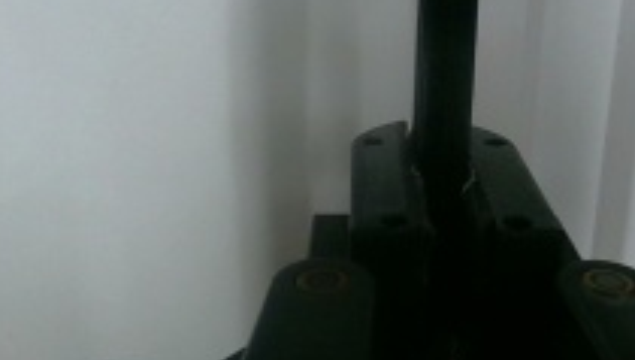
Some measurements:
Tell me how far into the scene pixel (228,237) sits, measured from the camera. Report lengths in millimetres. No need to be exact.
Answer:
200 millimeters.
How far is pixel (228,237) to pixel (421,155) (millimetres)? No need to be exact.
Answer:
118 millimeters.
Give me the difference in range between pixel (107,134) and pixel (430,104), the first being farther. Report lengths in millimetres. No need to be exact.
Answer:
99 millimeters.
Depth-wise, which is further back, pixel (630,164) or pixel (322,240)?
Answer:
Pixel (630,164).
